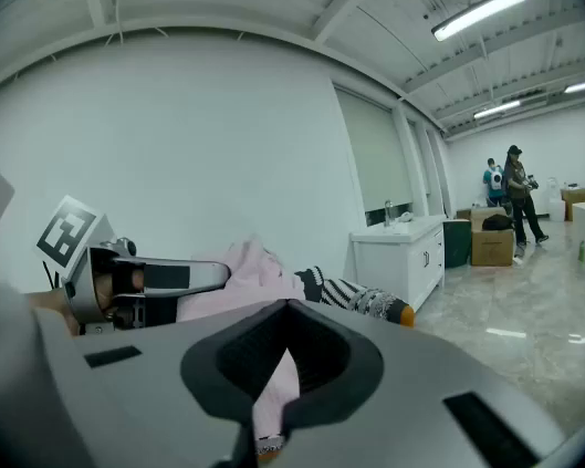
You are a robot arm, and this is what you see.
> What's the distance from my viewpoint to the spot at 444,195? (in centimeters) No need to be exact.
270 cm.
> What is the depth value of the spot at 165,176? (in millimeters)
794 mm.
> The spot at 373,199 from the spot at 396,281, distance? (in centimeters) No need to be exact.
101 cm.
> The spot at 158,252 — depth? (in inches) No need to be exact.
31 in.
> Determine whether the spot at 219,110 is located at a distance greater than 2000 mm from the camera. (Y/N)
N.
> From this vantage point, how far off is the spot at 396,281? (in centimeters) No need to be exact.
107 cm.
